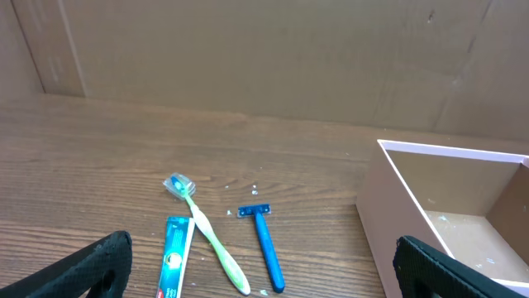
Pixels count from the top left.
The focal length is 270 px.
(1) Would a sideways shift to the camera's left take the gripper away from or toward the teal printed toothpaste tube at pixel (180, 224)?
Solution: Toward.
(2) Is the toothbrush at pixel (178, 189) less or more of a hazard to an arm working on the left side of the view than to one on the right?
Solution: More.
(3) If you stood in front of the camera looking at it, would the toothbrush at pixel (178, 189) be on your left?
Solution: No.
